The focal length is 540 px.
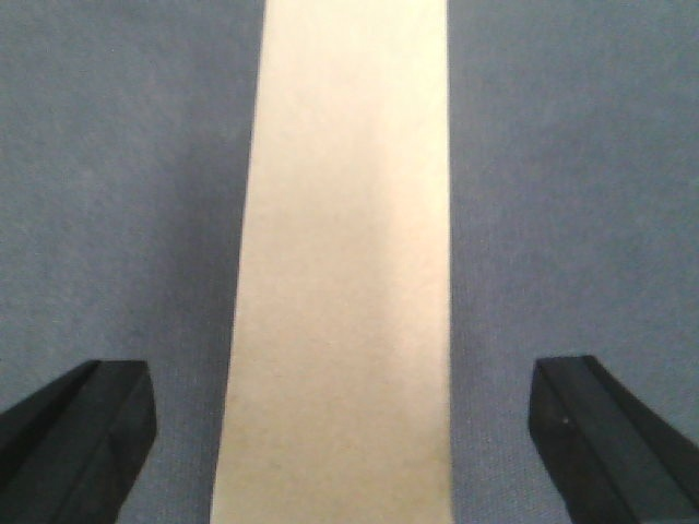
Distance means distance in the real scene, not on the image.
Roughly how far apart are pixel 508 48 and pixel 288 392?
0.276 meters

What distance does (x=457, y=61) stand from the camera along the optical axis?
32.6 centimetres

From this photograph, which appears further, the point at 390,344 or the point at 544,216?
the point at 544,216

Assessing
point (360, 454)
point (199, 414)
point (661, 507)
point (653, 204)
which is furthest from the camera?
point (653, 204)

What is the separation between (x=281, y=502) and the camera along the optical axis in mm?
122

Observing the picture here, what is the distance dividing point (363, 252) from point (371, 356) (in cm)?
2.6

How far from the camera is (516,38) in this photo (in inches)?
13.03

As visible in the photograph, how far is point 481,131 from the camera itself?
31.4 centimetres

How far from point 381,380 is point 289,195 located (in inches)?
2.08

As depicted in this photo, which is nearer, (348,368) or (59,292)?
(348,368)

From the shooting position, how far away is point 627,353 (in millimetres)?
280

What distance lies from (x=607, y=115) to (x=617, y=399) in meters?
0.268

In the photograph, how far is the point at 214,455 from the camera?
264 mm

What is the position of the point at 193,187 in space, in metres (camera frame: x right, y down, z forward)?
(-0.082, -0.030, 0.302)

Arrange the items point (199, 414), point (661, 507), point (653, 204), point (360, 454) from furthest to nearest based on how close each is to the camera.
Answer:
point (653, 204), point (199, 414), point (360, 454), point (661, 507)

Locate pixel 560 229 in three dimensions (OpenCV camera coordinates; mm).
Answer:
(120, -6, 298)

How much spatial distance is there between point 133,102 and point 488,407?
259mm

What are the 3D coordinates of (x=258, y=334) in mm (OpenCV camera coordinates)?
(-20, 23, 133)

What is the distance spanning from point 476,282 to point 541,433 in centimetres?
19.0

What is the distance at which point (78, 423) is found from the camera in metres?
0.089

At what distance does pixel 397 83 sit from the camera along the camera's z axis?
152 mm

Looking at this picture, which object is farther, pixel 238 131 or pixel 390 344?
pixel 238 131

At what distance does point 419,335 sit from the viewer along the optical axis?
131 millimetres
